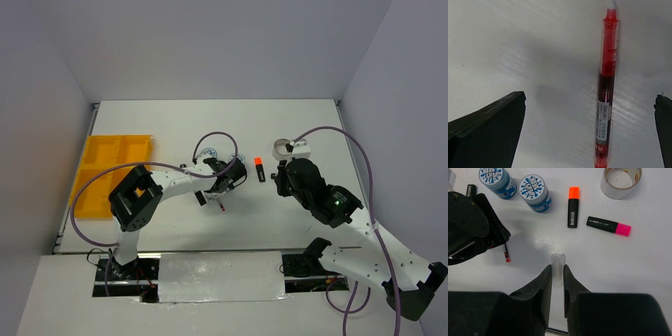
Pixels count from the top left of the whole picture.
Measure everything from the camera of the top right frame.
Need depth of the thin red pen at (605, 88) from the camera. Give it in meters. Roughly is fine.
Looks like 0.16 m.
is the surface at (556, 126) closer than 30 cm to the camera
yes
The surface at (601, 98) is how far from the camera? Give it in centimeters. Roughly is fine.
Its depth is about 16 cm.
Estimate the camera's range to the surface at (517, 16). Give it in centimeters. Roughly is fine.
It's about 15 cm away.
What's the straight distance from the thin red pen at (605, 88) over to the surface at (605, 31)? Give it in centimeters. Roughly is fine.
I'd say 4 cm.
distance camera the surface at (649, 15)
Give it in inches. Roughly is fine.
Around 6 in.
